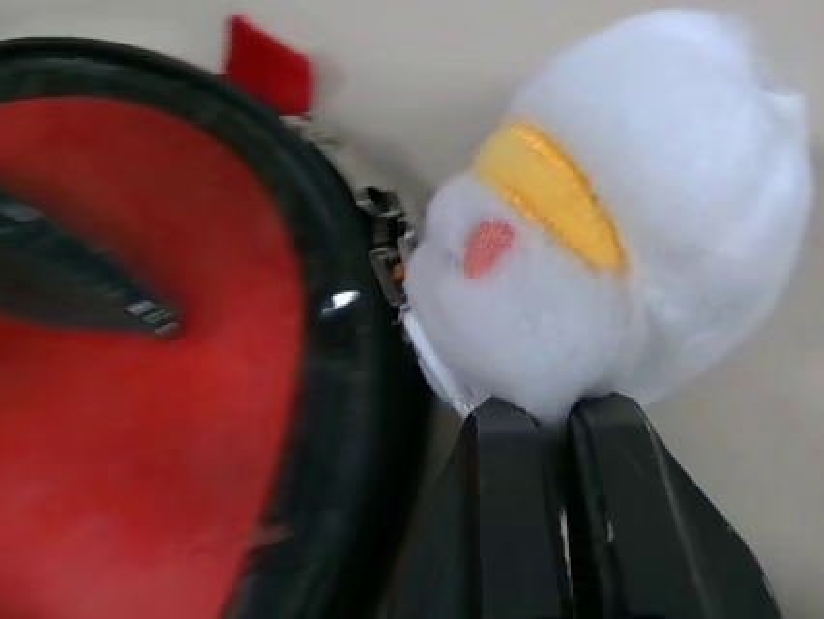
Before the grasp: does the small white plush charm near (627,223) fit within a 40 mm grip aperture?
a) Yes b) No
b
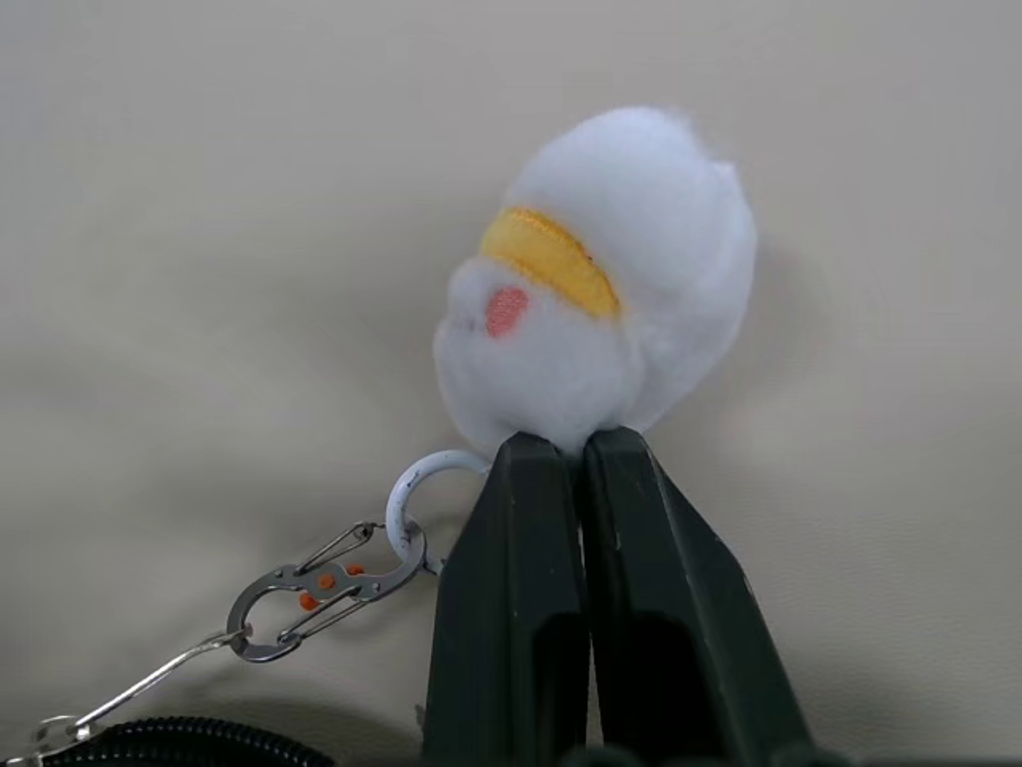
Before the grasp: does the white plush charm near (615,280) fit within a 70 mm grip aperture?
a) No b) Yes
b
